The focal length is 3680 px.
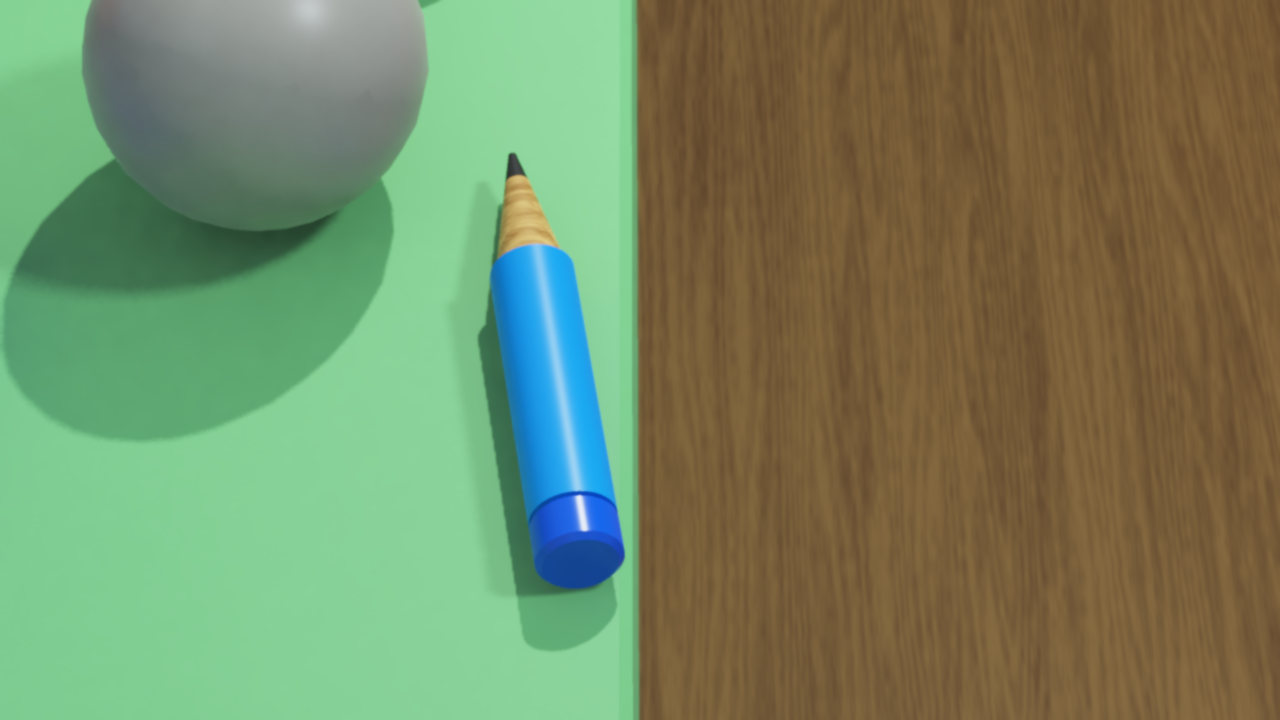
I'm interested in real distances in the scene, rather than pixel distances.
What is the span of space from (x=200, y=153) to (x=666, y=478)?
2.642 ft

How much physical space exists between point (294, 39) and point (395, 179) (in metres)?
0.05

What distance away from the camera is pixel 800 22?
153.9 centimetres

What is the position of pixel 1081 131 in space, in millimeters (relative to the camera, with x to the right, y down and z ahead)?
(179, -93, 1492)

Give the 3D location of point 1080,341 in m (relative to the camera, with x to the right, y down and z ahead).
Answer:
(0.170, -0.007, 1.418)

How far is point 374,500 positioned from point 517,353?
0.03 metres

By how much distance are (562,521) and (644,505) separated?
32.11 inches

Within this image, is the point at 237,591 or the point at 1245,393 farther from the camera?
the point at 1245,393

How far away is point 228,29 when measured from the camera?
577 mm

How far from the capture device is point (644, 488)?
1.38 meters

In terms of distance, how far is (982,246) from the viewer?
145.2cm

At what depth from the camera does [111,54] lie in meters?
0.59

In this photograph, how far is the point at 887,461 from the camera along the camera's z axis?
1.38 metres

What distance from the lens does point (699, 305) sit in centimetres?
143.8

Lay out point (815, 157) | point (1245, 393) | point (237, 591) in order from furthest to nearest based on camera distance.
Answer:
point (815, 157) → point (1245, 393) → point (237, 591)

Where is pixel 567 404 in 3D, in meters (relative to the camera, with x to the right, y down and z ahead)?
(-0.011, 0.007, 0.573)

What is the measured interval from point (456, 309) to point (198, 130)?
54mm

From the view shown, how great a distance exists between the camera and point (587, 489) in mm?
562

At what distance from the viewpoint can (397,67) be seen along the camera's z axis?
0.59 m

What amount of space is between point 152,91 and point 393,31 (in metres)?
0.04

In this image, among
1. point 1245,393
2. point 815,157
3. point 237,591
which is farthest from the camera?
point 815,157
